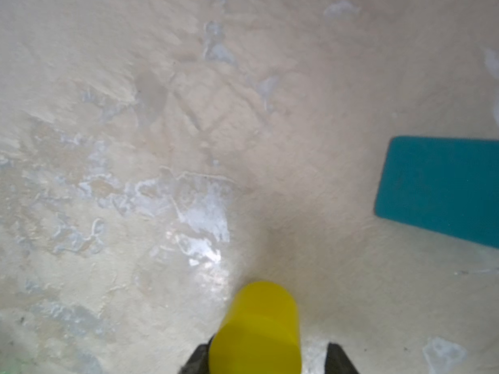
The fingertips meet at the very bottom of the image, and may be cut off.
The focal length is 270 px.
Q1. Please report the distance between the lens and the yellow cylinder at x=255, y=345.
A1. 8.3 centimeters

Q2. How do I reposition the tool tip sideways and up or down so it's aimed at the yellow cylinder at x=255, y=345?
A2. left: 0.3 centimeters, up: 1.6 centimeters

